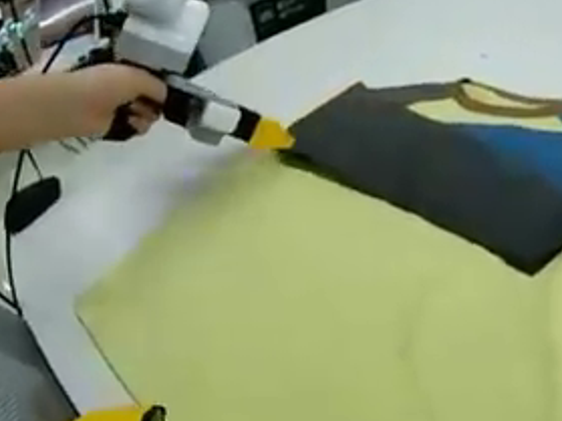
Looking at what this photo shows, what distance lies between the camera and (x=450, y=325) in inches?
8.29

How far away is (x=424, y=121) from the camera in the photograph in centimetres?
38.3

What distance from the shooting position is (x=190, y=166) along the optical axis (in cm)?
45.4

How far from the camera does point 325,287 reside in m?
0.262

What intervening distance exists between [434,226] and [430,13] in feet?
2.169

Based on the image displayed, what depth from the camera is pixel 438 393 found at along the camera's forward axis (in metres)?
0.182

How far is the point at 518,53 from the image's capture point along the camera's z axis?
49.2 cm

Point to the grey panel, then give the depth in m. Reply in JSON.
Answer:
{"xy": [438, 166], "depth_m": 0.322}

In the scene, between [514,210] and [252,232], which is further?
[252,232]

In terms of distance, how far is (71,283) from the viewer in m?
0.355

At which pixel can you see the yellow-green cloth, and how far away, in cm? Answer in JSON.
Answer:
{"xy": [377, 363], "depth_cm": 20.8}

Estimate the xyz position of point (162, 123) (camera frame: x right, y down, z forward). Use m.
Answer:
(-0.178, -0.123, 0.597)

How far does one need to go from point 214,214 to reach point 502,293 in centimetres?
24.0

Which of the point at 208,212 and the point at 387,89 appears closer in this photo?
the point at 208,212

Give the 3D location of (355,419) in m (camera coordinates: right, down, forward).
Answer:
(0.031, 0.102, 0.187)

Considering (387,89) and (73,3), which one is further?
(73,3)

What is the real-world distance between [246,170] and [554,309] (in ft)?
0.973

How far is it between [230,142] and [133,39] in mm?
188

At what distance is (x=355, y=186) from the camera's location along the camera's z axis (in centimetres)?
33.5
